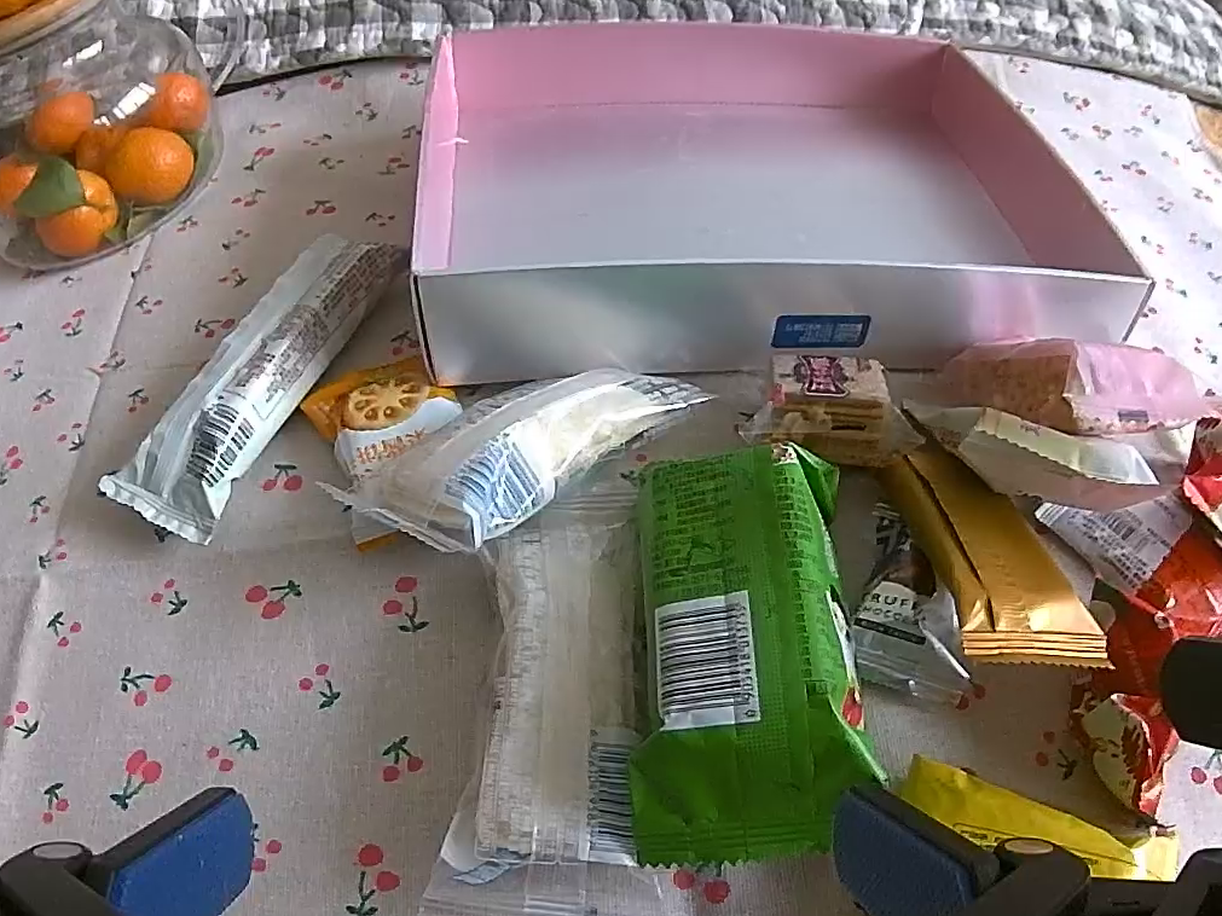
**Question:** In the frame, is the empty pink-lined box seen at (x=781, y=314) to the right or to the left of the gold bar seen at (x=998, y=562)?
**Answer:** Left.

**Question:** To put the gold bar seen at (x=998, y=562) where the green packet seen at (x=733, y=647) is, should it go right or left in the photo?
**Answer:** Left.

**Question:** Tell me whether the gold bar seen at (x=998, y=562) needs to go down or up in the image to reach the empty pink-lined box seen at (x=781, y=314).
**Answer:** Up.

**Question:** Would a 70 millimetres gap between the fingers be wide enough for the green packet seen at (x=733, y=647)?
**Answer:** Yes.

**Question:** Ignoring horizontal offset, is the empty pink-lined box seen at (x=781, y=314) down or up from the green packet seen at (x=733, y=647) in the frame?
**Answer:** Up.

